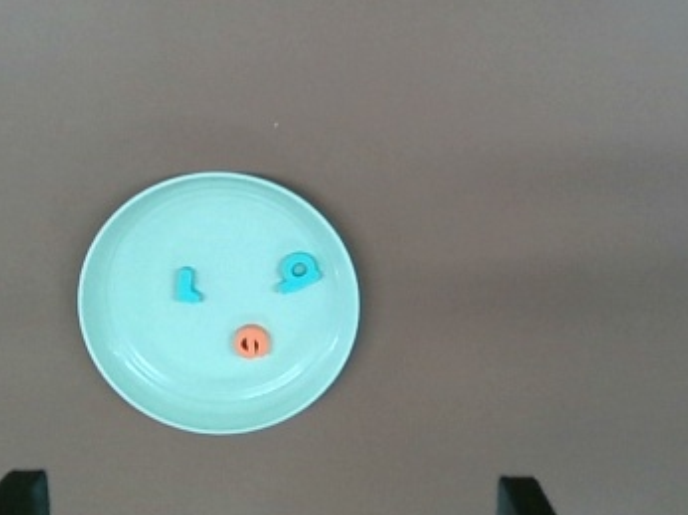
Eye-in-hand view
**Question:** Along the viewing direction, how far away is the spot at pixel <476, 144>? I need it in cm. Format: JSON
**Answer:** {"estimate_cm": 54.5}

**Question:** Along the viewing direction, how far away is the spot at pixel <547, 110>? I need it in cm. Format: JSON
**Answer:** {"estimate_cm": 53.9}

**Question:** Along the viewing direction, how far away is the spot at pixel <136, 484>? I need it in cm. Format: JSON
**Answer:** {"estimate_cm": 61.7}

